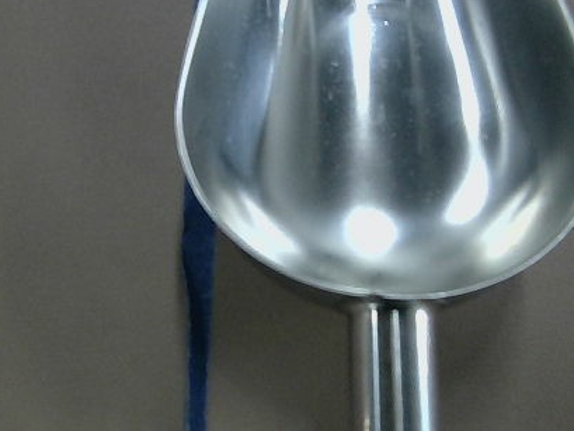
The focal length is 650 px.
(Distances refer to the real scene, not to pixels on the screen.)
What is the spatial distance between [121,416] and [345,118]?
0.105 m

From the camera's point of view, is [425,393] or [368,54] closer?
[425,393]

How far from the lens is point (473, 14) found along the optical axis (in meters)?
0.191

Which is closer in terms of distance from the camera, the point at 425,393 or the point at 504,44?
the point at 425,393

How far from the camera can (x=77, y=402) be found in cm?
18.3

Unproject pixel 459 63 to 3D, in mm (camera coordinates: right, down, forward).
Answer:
(49, -43, 186)

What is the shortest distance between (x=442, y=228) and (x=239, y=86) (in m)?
0.068

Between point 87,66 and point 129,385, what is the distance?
0.098 metres

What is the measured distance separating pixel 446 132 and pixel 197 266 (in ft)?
0.263

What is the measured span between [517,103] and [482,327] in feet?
0.209

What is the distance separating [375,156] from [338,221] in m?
0.021

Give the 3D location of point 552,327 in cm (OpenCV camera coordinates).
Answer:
(7.4, 3.2, 18.2)

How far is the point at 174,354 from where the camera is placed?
0.604ft

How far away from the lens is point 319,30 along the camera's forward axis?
18.9cm

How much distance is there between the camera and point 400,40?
18.8 cm

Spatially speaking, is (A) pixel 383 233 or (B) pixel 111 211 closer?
(A) pixel 383 233

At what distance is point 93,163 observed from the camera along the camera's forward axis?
0.644 ft

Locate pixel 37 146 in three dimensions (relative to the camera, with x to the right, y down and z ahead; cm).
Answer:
(-7.6, -2.1, 19.8)

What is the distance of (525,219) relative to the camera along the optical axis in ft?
0.568

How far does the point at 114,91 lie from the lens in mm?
201

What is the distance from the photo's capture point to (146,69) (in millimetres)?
202
